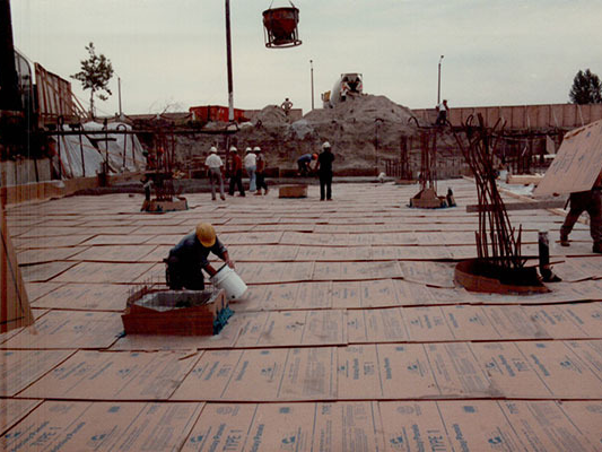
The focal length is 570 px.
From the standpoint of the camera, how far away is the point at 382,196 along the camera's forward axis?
14708mm

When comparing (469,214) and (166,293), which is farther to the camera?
(469,214)

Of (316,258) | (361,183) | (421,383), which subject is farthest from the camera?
(361,183)

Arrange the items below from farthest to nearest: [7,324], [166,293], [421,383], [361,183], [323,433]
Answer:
1. [361,183]
2. [166,293]
3. [421,383]
4. [323,433]
5. [7,324]

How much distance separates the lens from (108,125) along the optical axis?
2535 cm

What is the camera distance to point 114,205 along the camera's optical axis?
1364 cm

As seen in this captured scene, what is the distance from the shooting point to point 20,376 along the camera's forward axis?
375 cm

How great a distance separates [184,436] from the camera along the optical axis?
291 centimetres

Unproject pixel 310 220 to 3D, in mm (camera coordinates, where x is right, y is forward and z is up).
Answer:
(161, 10210, 92)

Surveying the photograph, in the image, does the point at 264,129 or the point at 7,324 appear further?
the point at 264,129

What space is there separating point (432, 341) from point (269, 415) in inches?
60.0

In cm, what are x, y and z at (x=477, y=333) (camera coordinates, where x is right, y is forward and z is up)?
(131, 425, -80)

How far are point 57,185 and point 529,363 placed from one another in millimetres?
14726

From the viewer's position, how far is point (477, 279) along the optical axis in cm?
537

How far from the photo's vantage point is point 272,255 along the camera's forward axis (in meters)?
7.24

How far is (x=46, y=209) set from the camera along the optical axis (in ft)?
43.1

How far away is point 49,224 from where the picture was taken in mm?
10790

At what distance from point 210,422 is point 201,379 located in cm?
59

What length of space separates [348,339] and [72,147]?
1706 centimetres

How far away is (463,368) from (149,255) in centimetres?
492

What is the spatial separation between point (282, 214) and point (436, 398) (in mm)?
8131

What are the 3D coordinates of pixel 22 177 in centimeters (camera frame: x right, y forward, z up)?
(-734, 1476, 126)

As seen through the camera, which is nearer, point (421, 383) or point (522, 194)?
point (421, 383)
